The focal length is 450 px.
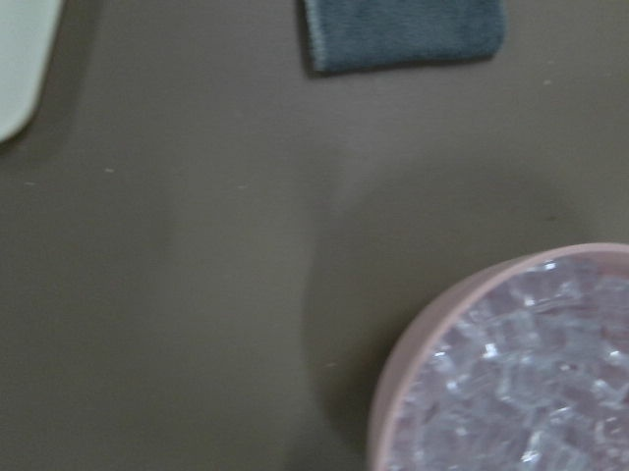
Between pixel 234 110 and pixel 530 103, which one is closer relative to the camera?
pixel 234 110

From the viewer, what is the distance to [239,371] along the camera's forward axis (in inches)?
10.55

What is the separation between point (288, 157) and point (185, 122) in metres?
0.062

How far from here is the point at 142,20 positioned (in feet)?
0.828

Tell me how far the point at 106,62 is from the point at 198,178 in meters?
0.080

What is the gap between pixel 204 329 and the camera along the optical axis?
0.264 meters

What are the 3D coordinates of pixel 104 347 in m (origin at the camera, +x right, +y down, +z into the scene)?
(-0.119, 0.064, 0.256)

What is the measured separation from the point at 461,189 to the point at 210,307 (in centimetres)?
17.2

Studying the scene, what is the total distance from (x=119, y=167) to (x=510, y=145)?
9.52 inches

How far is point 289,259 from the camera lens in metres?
0.271

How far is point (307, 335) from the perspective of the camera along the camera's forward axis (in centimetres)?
27.4

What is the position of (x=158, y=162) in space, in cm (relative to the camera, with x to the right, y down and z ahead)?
(-8.9, -4.1, 25.7)

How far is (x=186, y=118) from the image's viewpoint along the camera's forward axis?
0.846 feet

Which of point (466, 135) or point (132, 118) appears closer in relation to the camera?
point (132, 118)

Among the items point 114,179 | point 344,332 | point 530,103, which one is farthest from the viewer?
point 530,103

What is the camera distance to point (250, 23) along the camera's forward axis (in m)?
0.262

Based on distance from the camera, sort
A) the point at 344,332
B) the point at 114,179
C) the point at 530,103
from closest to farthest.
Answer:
the point at 114,179, the point at 344,332, the point at 530,103

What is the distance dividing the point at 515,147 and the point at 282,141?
154 millimetres

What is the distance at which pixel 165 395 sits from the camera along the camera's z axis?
10.32 inches

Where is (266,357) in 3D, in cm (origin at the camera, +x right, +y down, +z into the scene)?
(-2.9, 7.4, 27.0)

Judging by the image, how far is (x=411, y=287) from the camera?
0.286 meters

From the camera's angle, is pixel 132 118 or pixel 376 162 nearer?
pixel 132 118
